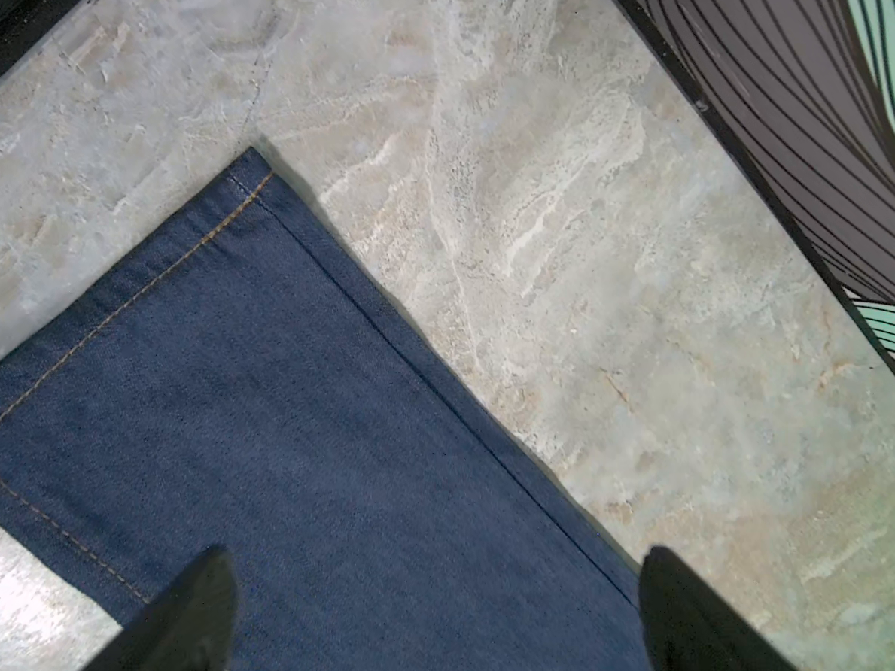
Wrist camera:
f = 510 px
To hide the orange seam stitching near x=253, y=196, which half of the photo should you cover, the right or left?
left
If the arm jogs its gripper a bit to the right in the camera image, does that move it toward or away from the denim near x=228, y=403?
away from
